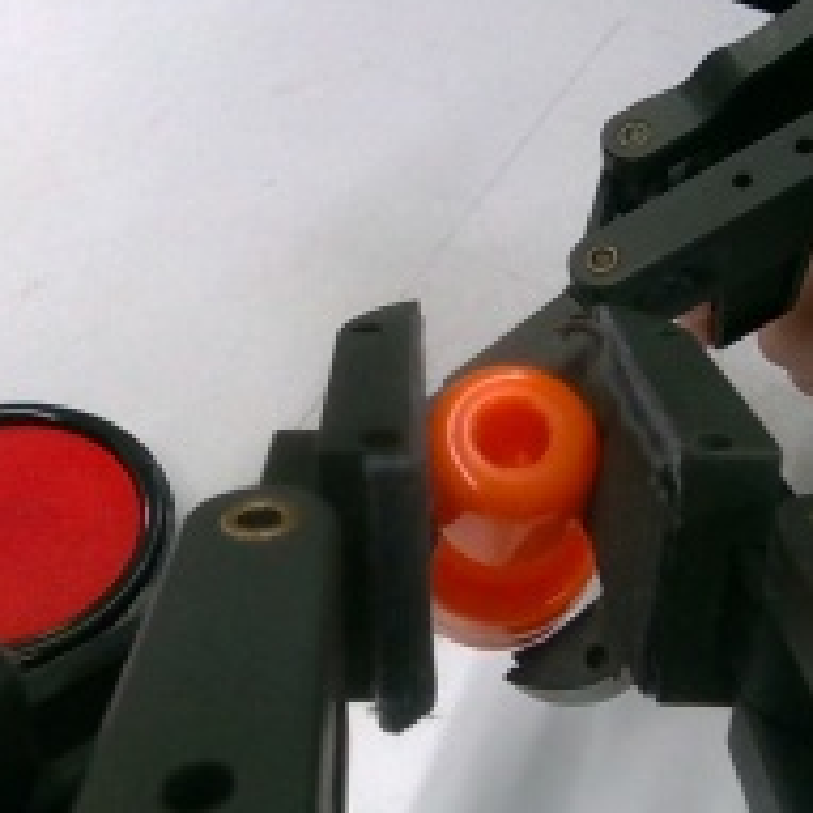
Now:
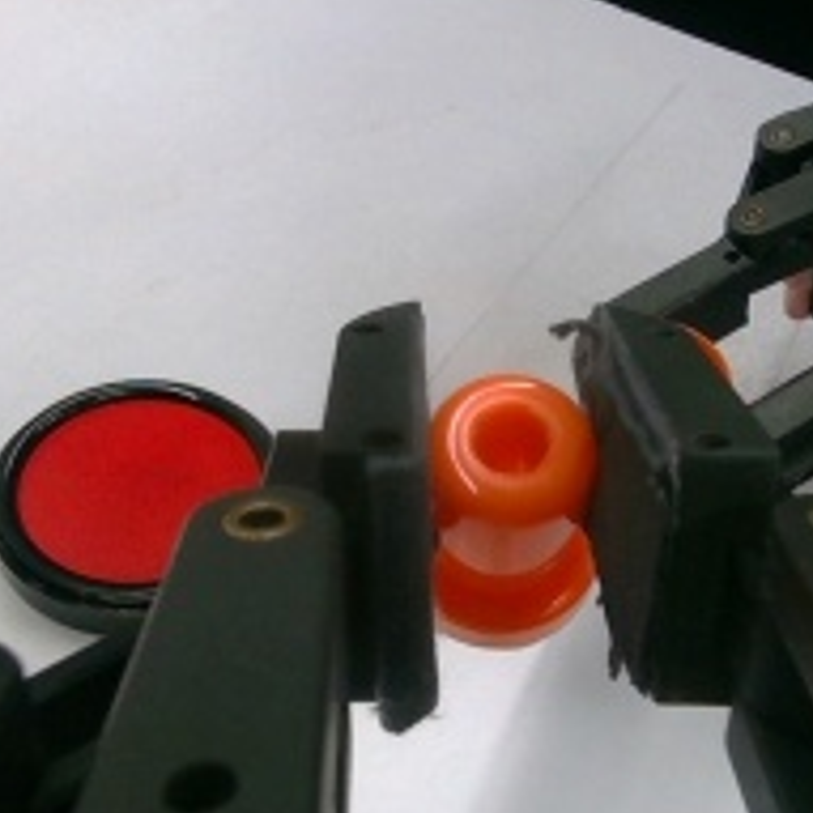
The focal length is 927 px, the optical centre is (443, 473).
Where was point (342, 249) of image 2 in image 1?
[242, 231]
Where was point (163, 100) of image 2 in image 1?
[44, 73]
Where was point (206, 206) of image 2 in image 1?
[90, 192]
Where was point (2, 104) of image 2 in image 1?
out of view
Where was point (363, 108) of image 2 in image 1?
[269, 70]
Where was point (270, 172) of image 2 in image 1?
[163, 148]
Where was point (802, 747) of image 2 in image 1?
on the gripper
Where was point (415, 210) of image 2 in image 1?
[324, 182]
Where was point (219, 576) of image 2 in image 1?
on the gripper
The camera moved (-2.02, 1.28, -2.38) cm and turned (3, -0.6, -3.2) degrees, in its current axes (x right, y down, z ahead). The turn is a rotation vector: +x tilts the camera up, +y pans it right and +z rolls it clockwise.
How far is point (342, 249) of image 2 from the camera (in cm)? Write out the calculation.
Match in image 1: (242, 231)
Lens distortion: small
Corrected for the turn = (242, 231) rotated by (-3, 0.6, 3.2) degrees = (267, 272)
Shift in x = 267 - 342 = -75 px
Pixels from centre = 267 - 443 = -176 px
Depth = (focal length * move right - pixels from centre * move ahead) / shift = (927 * (-2.02) - (-176) * (-2.38)) / (-75) = (-1872.54 - 418.88) / (-75) = -2291.42 / (-75) = 30.6 cm
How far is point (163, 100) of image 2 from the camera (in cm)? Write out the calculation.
Match in image 1: (44, 73)
Lens distortion: small
Corrected for the turn = (44, 73) rotated by (-3, 0.6, 3.2) degrees = (85, 110)
Shift in x = 85 - 163 = -78 px
Pixels from centre = 85 - 443 = -358 px
Depth = (focal length * move right - pixels from centre * move ahead) / shift = (927 * (-2.02) - (-358) * (-2.38)) / (-78) = (-1872.54 - 852.04) / (-78) = -2724.58 / (-78) = 34.9 cm
